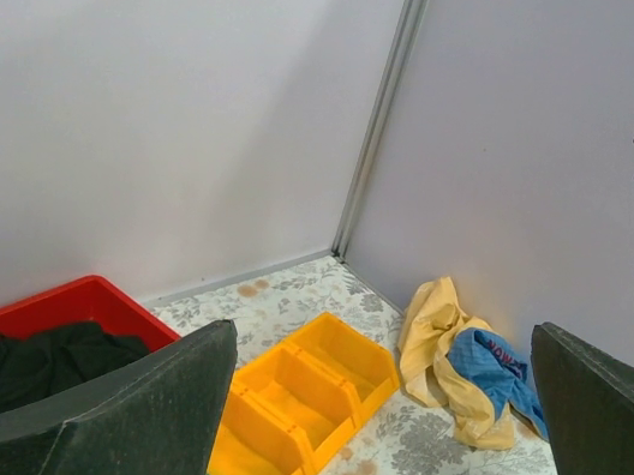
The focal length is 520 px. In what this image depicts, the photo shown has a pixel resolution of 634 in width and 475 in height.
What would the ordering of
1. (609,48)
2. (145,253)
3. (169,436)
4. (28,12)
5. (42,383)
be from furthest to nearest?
1. (145,253)
2. (609,48)
3. (42,383)
4. (28,12)
5. (169,436)

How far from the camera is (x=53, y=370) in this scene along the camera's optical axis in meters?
0.71

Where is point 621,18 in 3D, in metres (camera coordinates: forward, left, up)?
(0.744, -0.465, 0.337)

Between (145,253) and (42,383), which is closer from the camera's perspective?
(42,383)

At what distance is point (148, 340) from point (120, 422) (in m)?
0.77

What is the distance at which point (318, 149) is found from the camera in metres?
1.06

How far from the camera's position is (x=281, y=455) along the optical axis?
0.71 m

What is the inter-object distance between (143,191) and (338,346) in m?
0.41

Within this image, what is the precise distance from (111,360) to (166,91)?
15.22 inches

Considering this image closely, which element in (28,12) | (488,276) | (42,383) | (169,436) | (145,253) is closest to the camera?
(169,436)

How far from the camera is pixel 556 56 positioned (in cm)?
82.7

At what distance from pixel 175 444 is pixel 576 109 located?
2.893 ft

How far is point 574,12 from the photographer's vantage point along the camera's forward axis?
0.79 m

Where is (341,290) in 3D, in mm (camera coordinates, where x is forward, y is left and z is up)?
(1116, -56, -116)

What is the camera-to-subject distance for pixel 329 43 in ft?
3.06

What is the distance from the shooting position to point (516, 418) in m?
0.90

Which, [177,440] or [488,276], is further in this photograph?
[488,276]

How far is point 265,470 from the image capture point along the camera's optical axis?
0.72 meters

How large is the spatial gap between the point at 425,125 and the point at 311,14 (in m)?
0.31

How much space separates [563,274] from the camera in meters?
0.88

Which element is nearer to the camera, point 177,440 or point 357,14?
point 177,440

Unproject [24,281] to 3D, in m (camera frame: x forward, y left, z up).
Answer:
(0.807, 0.417, -0.065)

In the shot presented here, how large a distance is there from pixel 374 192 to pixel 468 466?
2.032ft
